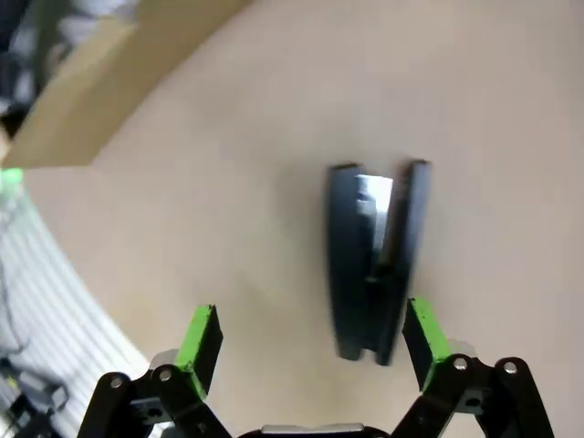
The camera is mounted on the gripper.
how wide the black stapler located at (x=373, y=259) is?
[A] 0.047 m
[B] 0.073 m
A
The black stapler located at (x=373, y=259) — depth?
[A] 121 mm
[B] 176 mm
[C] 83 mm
B
